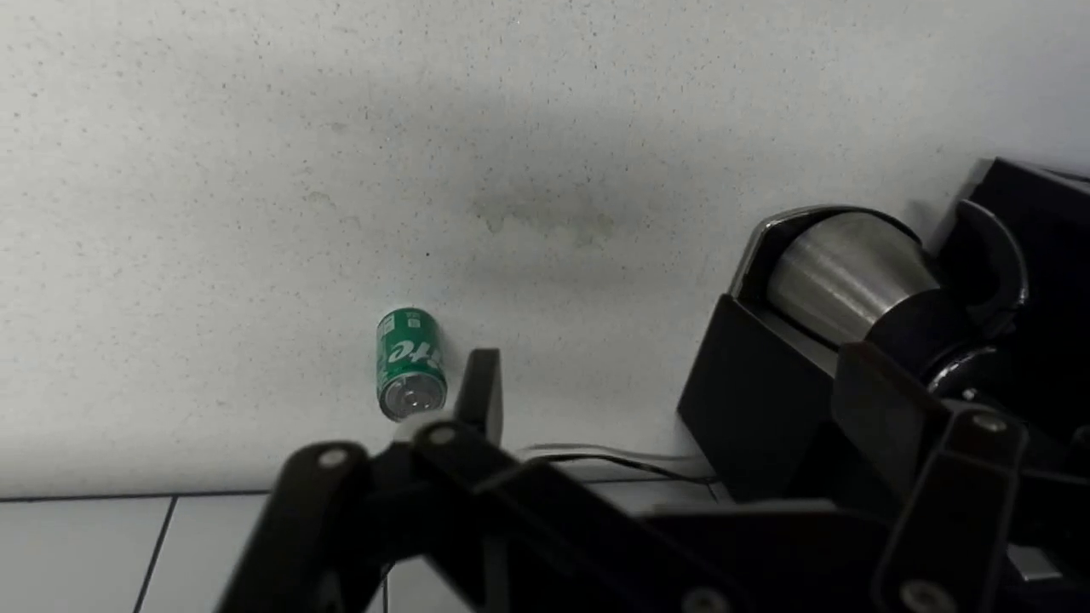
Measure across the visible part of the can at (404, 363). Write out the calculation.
True span ~ 5.3 cm
Opposite edges: (376, 368), (441, 358)
Span in pixels = sqrt((441 - 376)**2 + (368 - 358)**2) = 66 px
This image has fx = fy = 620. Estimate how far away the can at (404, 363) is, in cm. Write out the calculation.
Depth = focal length * true span / span in pixels = 620 * 5.3 / 66 = 49.8 cm
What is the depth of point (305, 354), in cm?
57.9
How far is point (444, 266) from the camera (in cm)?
56.6
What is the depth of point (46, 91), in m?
0.43
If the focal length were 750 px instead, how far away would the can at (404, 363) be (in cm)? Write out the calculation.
Depth = focal length * true span / span in pixels = 750 * 5.3 / 66 = 60.2 cm
